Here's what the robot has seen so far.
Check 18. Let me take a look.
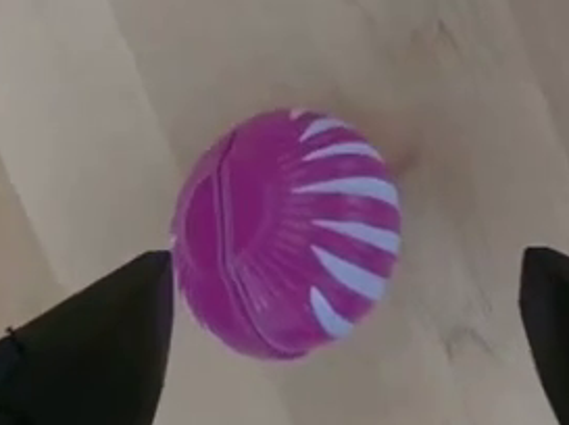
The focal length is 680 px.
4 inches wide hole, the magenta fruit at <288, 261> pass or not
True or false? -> True.
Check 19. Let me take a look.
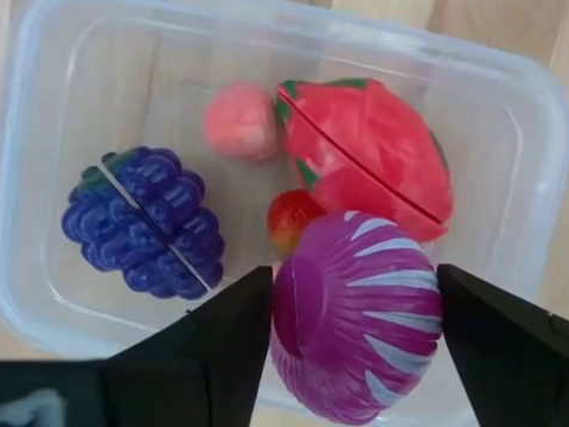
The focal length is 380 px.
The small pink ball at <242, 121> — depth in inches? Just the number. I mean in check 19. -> 5.3
